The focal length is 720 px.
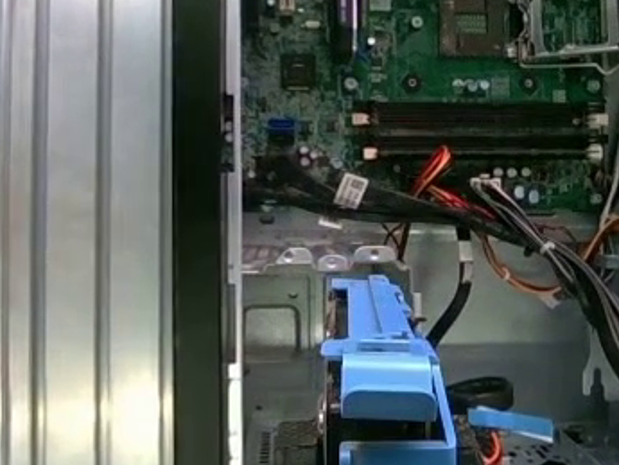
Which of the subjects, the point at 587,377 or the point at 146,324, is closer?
the point at 587,377

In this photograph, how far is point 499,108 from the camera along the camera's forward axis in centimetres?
43.6

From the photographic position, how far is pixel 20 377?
45.5 centimetres

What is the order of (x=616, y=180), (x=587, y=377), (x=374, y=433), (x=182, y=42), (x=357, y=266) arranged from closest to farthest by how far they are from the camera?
(x=374, y=433), (x=182, y=42), (x=357, y=266), (x=587, y=377), (x=616, y=180)

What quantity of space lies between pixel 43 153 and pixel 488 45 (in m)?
0.287

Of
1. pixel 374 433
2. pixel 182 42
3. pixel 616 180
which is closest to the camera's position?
pixel 374 433

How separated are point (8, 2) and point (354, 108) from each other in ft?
0.747

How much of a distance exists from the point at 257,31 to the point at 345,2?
0.083 meters

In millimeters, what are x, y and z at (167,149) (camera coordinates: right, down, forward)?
(-88, -52, 447)

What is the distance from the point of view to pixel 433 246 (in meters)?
0.461

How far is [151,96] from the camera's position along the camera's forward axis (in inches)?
17.56

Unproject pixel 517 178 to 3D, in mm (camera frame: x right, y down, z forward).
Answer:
(130, -34, 440)

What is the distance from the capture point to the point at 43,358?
0.455 metres

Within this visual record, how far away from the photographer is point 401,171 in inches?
17.15

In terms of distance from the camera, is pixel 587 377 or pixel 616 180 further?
pixel 616 180

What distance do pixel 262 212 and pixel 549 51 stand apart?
8.16 inches

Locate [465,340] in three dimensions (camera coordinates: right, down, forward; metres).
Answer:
(0.102, 0.069, 0.467)

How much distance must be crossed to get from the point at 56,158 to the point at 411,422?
37.2 centimetres

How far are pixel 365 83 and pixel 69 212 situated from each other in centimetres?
20.1

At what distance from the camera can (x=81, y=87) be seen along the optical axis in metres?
0.445

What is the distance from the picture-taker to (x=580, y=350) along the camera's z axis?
0.471 m

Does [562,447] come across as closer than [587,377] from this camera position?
No

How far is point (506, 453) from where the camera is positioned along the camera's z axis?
1.474 feet
